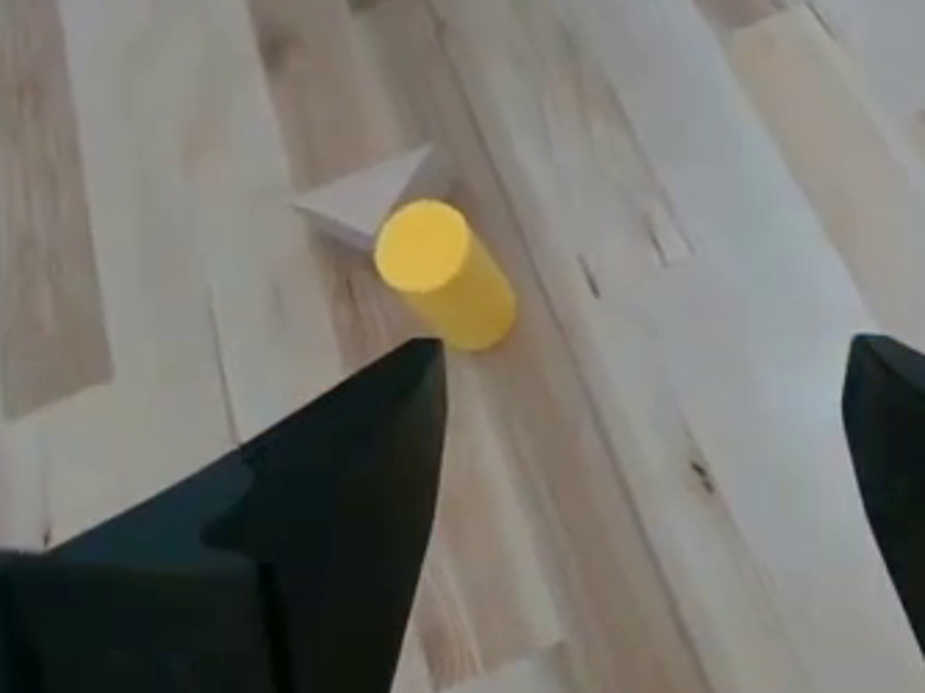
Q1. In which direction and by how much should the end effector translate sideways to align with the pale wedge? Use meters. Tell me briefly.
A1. It comes to 0.080 meters left.

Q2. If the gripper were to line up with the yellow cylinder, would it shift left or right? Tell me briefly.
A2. Pretty sure it's left.

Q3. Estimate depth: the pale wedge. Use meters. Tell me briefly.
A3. Its depth is about 0.318 meters.

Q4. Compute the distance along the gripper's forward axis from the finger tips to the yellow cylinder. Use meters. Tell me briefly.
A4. 0.149 meters along the approach axis.

